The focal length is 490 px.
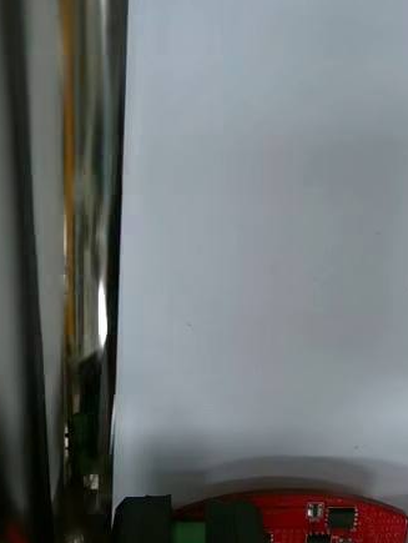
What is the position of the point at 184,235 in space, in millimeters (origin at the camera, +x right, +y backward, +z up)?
(-3, -85, 6)

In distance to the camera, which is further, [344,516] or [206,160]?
[344,516]

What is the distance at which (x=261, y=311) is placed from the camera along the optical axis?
92mm

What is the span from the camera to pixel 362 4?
7.4 cm

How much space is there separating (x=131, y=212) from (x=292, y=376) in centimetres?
4.6

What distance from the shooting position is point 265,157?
0.082 m

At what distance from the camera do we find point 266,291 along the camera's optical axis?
0.091 meters

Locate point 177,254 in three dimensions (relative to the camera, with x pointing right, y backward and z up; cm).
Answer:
(-0.5, -8.7, 0.3)

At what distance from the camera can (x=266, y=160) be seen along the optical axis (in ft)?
0.268

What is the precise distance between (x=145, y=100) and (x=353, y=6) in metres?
0.034

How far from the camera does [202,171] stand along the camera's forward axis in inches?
3.21

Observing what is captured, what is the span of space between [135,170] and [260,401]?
0.052 metres

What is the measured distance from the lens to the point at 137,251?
8.6 cm

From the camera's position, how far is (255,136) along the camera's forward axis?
0.263 ft

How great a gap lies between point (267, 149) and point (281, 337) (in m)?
0.036

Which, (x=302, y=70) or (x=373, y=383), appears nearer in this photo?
(x=302, y=70)

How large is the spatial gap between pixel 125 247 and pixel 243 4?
0.042 metres

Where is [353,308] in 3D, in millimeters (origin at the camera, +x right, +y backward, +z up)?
(28, -94, -7)

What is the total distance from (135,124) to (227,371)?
0.162 feet

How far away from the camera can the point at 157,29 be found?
73 mm

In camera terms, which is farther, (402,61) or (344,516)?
(344,516)
